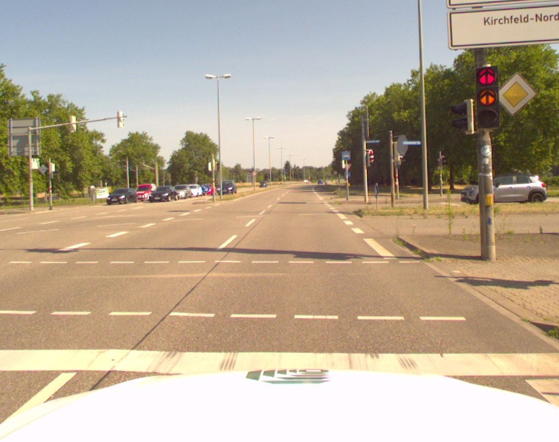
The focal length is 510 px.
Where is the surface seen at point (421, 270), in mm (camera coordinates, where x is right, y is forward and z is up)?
(2369, 8501, -805)

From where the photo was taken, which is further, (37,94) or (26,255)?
(37,94)

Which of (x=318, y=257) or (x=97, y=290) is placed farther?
(x=318, y=257)

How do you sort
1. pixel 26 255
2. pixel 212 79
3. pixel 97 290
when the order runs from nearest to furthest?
pixel 97 290
pixel 26 255
pixel 212 79

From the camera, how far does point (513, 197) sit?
2524 centimetres

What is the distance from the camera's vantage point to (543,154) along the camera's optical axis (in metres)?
49.1

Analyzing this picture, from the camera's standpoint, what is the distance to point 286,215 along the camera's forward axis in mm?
22066

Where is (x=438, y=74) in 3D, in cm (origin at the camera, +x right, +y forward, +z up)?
(1629, 5059, 1475)

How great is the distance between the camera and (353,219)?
64.7 ft

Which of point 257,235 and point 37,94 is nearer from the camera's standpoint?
point 257,235

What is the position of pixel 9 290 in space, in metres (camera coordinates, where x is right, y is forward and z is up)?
(-3.98, 7.61, -1.00)

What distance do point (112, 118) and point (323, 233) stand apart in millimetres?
26165

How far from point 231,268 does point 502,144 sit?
41597 mm

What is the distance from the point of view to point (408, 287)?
24.3 ft

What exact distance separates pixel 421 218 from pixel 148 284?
1375 centimetres

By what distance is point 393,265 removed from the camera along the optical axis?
9152 mm

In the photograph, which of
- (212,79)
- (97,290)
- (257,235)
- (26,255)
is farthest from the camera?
(212,79)

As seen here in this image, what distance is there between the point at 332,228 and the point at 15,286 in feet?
33.5

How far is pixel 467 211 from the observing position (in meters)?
20.2

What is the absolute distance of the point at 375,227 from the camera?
54.4ft

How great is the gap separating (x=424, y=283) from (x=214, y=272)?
10.9 ft

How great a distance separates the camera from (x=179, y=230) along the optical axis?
54.1 ft

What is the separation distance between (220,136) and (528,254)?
113 feet
